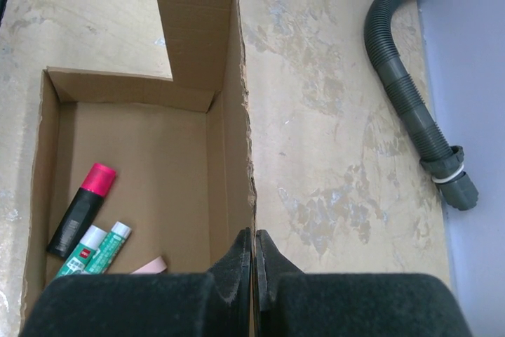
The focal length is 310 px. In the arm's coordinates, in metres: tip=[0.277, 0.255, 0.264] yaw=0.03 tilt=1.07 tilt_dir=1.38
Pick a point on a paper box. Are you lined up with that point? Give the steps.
Paper box: at (145, 162)
Spot straight below the gripper: (178, 233)
Offset right in the image ≈ -0.044 m
Offset up in the image ≈ 0.086 m
Image right, in the arm's axes = (cos(yaw), sin(yaw)) = (cos(0.03), sin(0.03)) = (1.000, 0.030)
Image up, in the arm's axes = (-sin(yaw), cos(yaw)) = (-0.030, 1.000)
Move = offset right · image right + offset up · image up = -0.044 · (1.000, 0.030) + 0.086 · (-0.030, 1.000) = (-0.047, 0.085) m
New position = tip + move = (0.277, 0.255) + (-0.047, 0.085) = (0.230, 0.340) m
Distance to move = √((-0.047)² + 0.085²) = 0.097 m
Lined up (within 0.02 m)? 0.097 ≥ 0.02, so no
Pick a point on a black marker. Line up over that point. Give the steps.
Black marker: at (81, 210)
Spot straight below the gripper: (178, 233)
Offset right in the image ≈ -0.106 m
Offset up in the image ≈ 0.023 m
Image right, in the arm's axes = (cos(yaw), sin(yaw)) = (cos(0.03), sin(0.03)) = (1.000, 0.030)
Image up, in the arm's axes = (-sin(yaw), cos(yaw)) = (-0.030, 1.000)
Move = offset right · image right + offset up · image up = -0.106 · (1.000, 0.030) + 0.023 · (-0.030, 1.000) = (-0.107, 0.020) m
New position = tip + move = (0.277, 0.255) + (-0.107, 0.020) = (0.170, 0.275) m
Distance to move = √((-0.107)² + 0.020²) = 0.109 m
Already lined up (within 0.02 m)? 0.109 ≥ 0.02, so no
